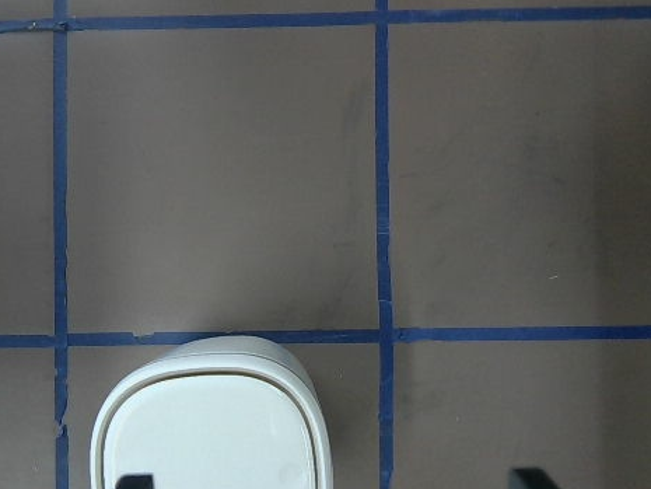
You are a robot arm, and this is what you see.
The distance between the lens and point (331, 215) is forty-eight centimetres.
Looking through the camera, point (485, 481) is about forty-nine centimetres away.
The depth of point (496, 301) is forty-nine centimetres.
The actual distance between point (563, 49) and point (485, 481) is close to thirty-three centimetres.
